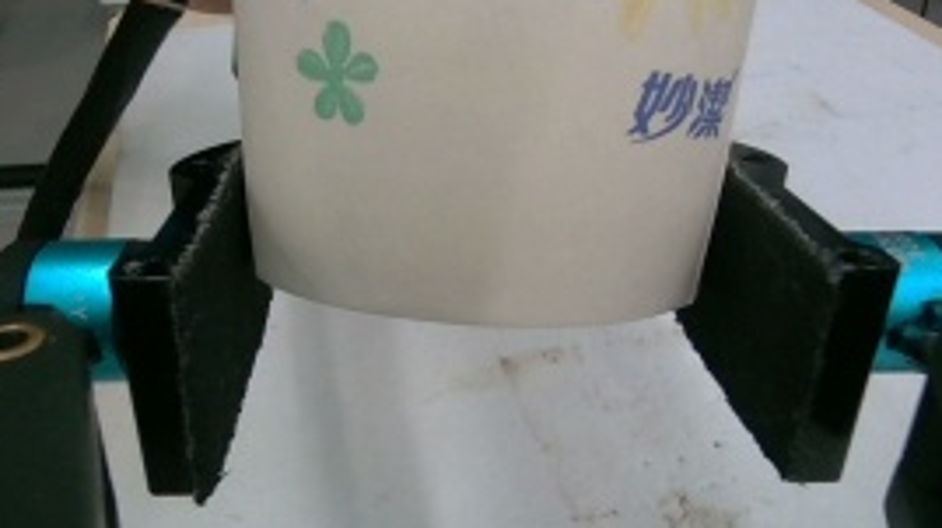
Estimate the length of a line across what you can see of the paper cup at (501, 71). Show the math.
Real size ~ 5.2 cm
Opposite edges: (239, 71), (737, 71)
Apparent size = 737 - 239 = 498 px
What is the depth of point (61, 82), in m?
1.924
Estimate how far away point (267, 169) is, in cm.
8.0
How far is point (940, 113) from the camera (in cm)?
41.2
